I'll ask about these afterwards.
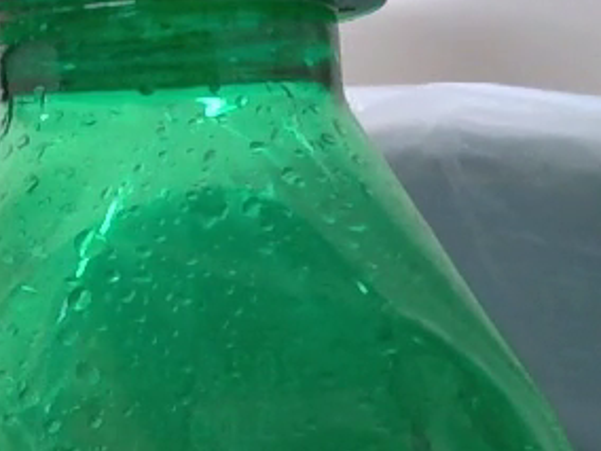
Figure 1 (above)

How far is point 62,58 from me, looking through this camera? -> 72 mm
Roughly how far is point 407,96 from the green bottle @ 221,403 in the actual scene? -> 191 mm
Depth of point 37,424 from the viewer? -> 57 mm
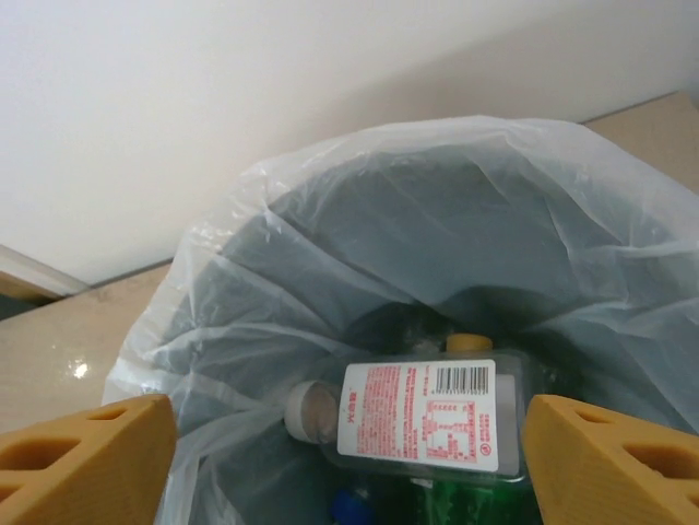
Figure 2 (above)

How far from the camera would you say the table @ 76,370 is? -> 596 mm
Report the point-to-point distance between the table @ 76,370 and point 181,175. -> 326 mm
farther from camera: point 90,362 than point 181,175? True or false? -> True
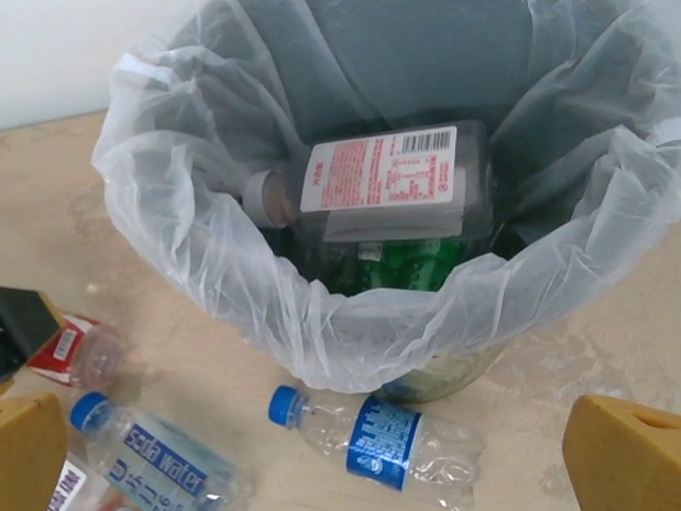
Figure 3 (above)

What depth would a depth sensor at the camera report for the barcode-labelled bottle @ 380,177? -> 294 mm
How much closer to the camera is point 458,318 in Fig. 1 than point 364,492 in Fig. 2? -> 228 mm
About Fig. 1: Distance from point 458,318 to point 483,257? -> 199 mm
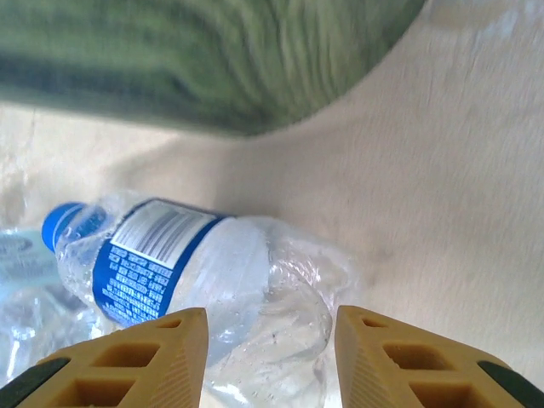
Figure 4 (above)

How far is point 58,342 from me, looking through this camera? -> 176 mm
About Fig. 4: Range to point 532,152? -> 104 mm
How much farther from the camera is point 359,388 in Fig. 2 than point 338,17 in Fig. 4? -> 165 mm
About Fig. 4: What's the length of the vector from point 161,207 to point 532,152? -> 127 mm
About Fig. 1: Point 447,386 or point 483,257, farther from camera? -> Point 483,257
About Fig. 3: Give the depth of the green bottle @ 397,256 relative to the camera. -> 321 mm
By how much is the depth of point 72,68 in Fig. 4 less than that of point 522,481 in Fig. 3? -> 314 mm
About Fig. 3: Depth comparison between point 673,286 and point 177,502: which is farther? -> Point 673,286
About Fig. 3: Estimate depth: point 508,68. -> 303 mm
